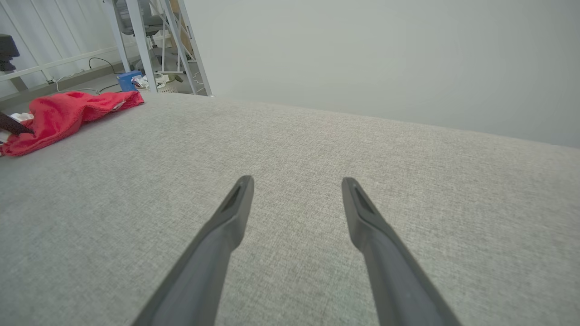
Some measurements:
Prompt: How long would a straight line from the blue box at pixel <127, 80> to the point at <268, 45> be? Answer in a sentence.
Response: They're about 139.6 cm apart.

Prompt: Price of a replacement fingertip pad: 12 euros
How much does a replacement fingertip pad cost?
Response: A replacement fingertip pad costs 12 euros.

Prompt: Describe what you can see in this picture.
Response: Two dark gripper fingers reach over a mostly bare, speckled grey surface with a red cloth at the left, a plain pale panel behind it, and a cluttered room with a ladder in the background.

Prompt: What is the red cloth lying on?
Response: the grey speckled surface

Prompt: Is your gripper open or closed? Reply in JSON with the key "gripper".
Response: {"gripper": "open"}

